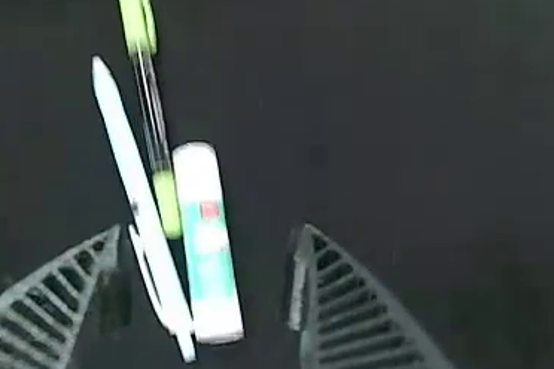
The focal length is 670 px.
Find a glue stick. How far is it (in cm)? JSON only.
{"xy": [204, 250], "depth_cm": 27.5}
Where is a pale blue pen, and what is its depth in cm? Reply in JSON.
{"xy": [124, 152], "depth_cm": 30.2}
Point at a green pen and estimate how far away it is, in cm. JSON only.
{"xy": [137, 33], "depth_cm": 31.9}
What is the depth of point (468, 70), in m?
0.329
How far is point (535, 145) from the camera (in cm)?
31.7
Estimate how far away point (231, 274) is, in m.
0.282
